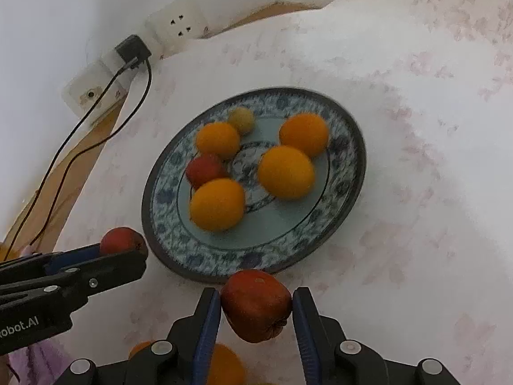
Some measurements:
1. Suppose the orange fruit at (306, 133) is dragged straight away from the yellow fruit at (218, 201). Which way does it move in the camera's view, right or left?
right
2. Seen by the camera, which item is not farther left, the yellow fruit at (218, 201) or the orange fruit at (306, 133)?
the orange fruit
